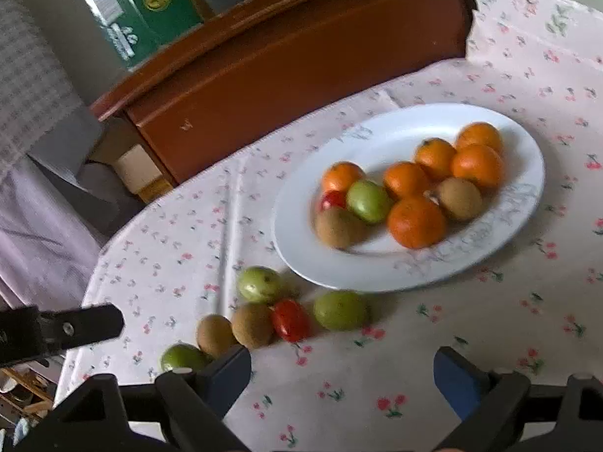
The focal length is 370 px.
If the gripper ignored the item closer to the image's bottom edge, which of the orange at 416,220 or the green fruit at 339,309 would it pick? -> The orange
Which side of the photo, top or bottom, should a crop start from so that the orange at 416,220 disappears before the green fruit at 339,309? -> Top
Sorting the image centre and the orange at 416,220 by x ascending, which comes first, the object or the centre? -> The centre
